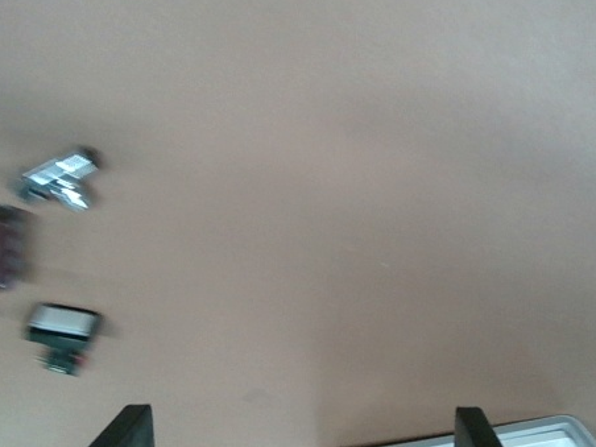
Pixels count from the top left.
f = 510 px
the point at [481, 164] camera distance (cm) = 41.7
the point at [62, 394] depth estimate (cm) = 48.0
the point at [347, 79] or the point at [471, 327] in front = point at [347, 79]
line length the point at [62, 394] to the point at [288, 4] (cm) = 39.3
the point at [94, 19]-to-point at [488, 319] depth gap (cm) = 12.1
